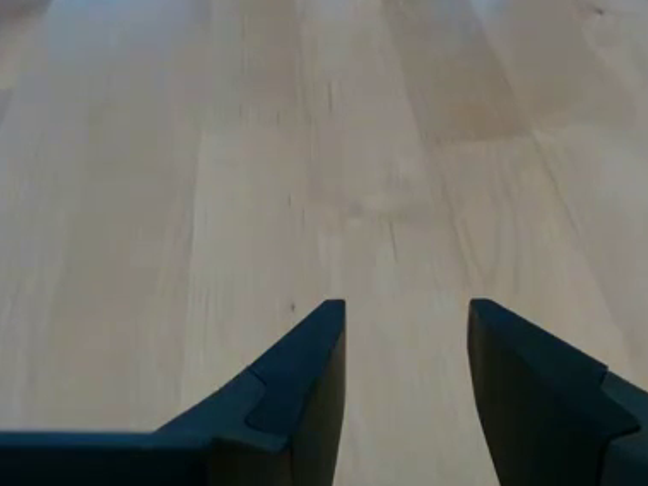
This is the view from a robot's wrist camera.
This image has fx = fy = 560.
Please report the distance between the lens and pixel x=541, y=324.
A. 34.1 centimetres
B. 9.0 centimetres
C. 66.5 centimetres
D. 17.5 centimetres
D
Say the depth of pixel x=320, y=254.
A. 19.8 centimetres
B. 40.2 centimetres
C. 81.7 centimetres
A
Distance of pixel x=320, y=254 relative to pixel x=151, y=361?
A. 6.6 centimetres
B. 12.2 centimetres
A
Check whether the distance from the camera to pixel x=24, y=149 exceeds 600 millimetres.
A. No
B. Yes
A
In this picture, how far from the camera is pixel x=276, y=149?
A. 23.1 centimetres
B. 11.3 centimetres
A
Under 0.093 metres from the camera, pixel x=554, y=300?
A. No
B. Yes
A
